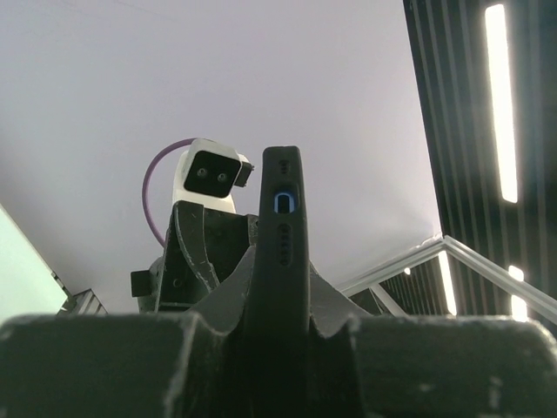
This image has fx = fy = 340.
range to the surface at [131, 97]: 69.4 centimeters
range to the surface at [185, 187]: 30.0 centimeters
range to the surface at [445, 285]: 358.0 centimeters
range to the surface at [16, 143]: 67.0 centimeters
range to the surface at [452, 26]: 213.8 centimeters
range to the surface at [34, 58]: 63.2 centimeters
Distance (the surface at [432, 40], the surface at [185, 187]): 262.7 centimeters
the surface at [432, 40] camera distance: 235.6 centimeters
